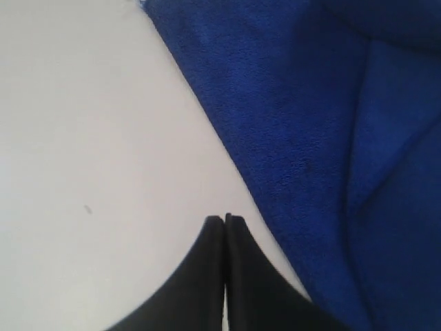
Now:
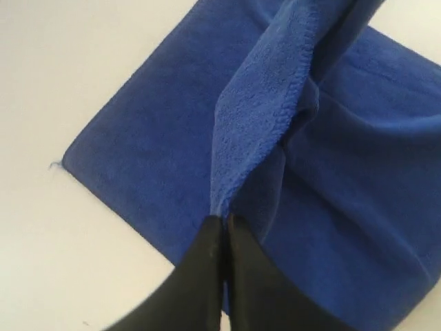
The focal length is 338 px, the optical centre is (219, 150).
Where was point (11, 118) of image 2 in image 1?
out of view
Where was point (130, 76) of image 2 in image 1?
out of view
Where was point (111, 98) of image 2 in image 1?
out of view
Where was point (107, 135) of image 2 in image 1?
out of view
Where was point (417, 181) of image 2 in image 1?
out of view
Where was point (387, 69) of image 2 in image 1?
out of view
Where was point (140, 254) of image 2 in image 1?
[203, 145]
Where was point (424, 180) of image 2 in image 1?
out of view
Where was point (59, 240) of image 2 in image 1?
[106, 87]
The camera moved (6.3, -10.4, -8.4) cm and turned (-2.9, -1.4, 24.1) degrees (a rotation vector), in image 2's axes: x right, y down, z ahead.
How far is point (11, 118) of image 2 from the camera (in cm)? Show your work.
Same point in image 1: out of view, so can't triangulate
Depth ≈ 35.9 cm
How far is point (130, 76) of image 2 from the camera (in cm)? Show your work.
Same point in image 1: out of view, so can't triangulate
Depth ≈ 35.0 cm
